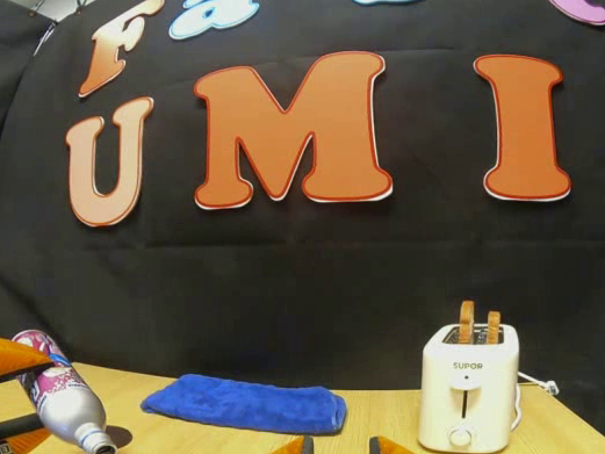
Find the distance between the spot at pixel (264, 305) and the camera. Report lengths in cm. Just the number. 69.9
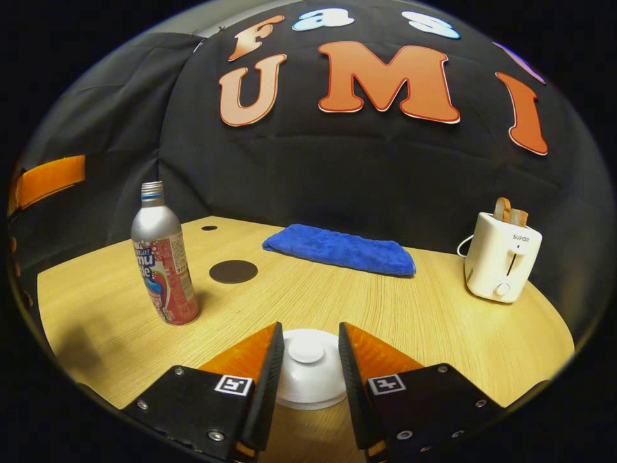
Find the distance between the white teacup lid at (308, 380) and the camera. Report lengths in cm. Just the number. 9.1
